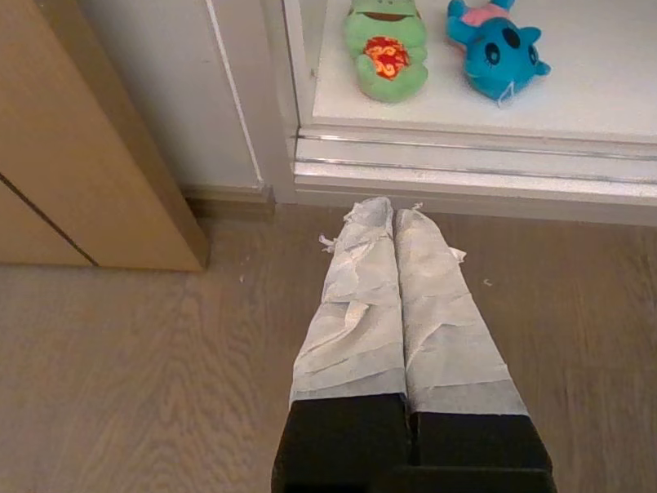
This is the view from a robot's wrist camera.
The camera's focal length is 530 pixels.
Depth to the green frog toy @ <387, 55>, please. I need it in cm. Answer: approx. 74.8 centimetres
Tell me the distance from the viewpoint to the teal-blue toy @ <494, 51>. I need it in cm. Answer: approx. 73.0 centimetres
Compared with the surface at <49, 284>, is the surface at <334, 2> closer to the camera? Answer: no
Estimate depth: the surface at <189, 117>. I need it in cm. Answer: approx. 61.9 centimetres
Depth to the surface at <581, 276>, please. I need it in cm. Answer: approx. 75.3 centimetres
